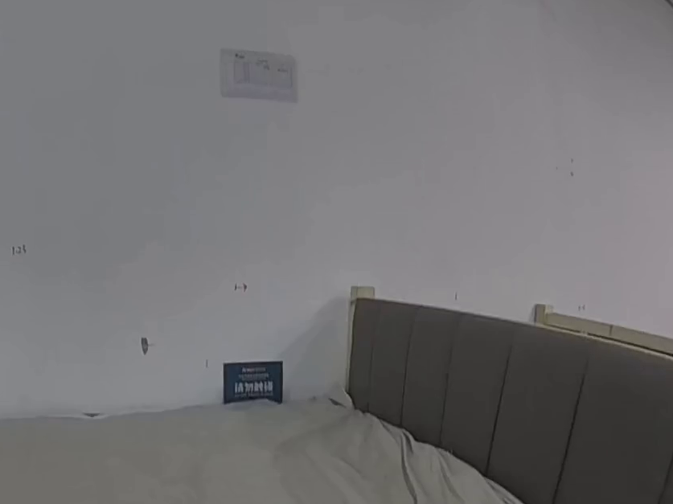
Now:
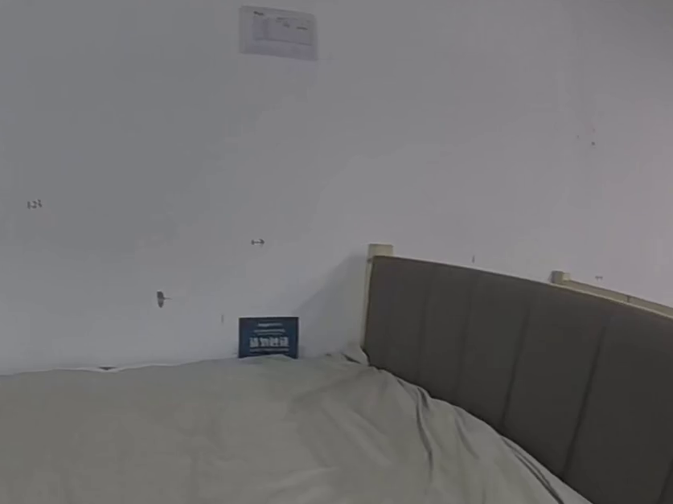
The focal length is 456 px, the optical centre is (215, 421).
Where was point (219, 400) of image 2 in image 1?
[204, 448]
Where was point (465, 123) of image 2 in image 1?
[445, 161]
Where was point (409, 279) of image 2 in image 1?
[392, 321]
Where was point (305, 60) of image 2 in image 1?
[286, 103]
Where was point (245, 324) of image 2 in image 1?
[230, 369]
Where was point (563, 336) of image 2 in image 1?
[546, 377]
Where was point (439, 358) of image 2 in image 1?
[423, 400]
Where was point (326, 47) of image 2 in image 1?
[307, 89]
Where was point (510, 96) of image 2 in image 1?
[490, 132]
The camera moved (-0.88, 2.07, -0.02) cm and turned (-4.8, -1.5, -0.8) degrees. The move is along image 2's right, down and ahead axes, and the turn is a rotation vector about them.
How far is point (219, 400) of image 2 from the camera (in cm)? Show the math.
In image 1: (204, 448)
Lens distortion: small
Without the rotation = (204, 448) rotated by (4.8, 1.5, 0.8) degrees = (216, 410)
Disparity in y = 410 − 400 = 10 px
Pixels from centre = 410 − 421 = -11 px
Depth = (focal length × move down − pixels from centre × move ahead) ÷ disparity = (456 × 2.07 − (-11) × (-0.02)) ÷ 10 = (943.92 − 0.22) ÷ 10 = 943.7 ÷ 10 = 94.4 cm
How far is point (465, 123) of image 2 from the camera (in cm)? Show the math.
In image 1: (445, 161)
Lens distortion: too large to triangulate
Depth by eye ≈ 111.0 cm
